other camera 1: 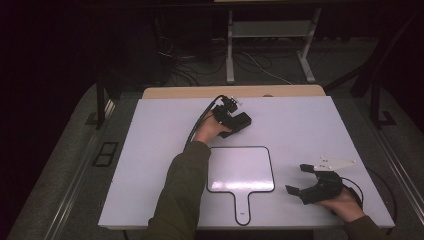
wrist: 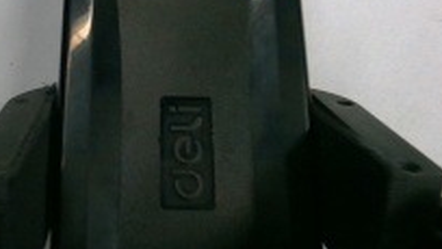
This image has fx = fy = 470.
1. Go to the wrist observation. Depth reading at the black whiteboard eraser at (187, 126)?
8.1 cm.
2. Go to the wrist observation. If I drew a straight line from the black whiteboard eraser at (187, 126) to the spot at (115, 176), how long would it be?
1.5 cm.
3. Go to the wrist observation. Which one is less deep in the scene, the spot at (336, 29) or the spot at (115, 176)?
The spot at (115, 176).
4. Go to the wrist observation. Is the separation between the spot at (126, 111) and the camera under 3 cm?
No.
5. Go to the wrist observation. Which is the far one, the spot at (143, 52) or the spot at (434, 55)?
The spot at (434, 55).
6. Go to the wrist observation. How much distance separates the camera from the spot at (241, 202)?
8.1 cm.
